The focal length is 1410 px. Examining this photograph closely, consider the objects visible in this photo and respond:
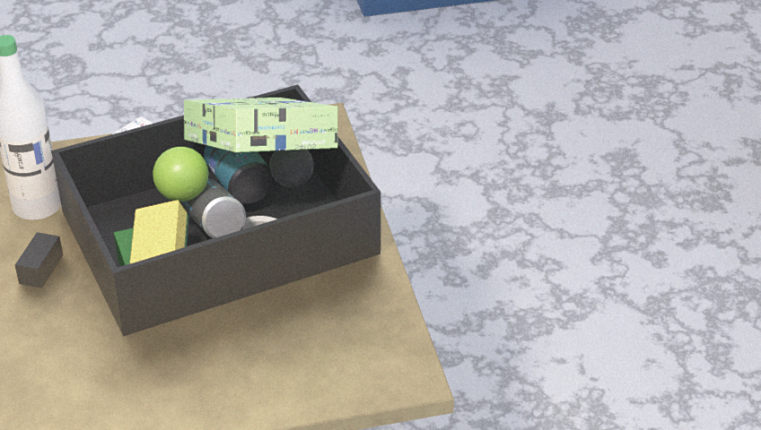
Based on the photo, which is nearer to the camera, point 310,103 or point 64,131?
point 310,103

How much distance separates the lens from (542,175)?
3.261 meters

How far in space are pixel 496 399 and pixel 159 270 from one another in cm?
100.0

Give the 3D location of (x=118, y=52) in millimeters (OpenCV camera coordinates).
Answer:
(-678, -422, 3645)

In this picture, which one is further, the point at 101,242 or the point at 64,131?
the point at 64,131

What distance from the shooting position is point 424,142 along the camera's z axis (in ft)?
11.003

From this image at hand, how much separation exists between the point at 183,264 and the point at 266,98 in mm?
357

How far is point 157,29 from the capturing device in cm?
373.1

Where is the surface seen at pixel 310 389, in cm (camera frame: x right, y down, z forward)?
(-9.3, 23.5, 188.9)

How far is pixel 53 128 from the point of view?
11.126 ft

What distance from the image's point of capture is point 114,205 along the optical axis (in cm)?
217.9

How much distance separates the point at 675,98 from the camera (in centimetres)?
349.6

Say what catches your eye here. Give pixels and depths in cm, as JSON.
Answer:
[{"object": "bottle", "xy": [25, 141], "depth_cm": 206.2}]

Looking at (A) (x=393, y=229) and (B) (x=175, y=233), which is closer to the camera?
(B) (x=175, y=233)

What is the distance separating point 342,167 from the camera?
2120mm

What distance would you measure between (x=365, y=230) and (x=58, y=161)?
46.4 cm

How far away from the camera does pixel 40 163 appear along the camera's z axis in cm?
209.9

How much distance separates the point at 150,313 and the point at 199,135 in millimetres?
289
